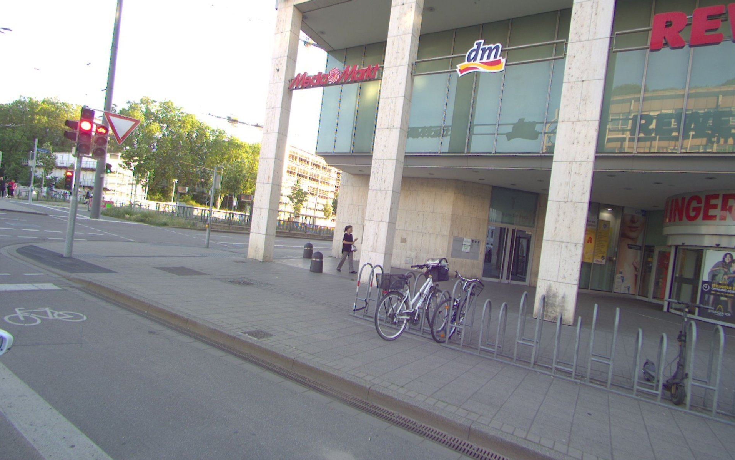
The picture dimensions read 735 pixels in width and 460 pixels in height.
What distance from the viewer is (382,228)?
11.4 metres

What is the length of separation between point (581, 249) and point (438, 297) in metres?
4.46

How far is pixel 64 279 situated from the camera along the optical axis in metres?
7.27

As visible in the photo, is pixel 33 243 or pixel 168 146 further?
pixel 168 146

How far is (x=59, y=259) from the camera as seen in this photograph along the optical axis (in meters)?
9.23

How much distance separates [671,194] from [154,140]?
78.7 metres

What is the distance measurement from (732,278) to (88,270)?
58.6 feet

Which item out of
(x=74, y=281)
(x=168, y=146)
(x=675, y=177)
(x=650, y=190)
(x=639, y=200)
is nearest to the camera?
(x=74, y=281)

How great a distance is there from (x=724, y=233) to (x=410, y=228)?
10.9m

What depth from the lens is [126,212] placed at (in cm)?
2779

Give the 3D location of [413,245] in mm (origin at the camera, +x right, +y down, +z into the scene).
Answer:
(2125, 679, 17533)

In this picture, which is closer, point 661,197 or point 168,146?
point 661,197

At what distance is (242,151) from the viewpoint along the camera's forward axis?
78.2 meters

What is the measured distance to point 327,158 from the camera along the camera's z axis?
17375 mm

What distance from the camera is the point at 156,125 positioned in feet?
238

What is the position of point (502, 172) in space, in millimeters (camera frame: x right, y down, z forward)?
(4931, -2013, 13865)

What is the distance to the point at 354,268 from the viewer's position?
14.3m

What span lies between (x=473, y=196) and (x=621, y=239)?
7.78m

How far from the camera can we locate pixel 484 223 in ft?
55.7

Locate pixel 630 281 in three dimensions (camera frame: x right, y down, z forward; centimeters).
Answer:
(1270, 242, 1821)

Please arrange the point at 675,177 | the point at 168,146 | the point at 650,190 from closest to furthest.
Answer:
the point at 675,177, the point at 650,190, the point at 168,146

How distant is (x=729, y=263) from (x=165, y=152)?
8456 cm
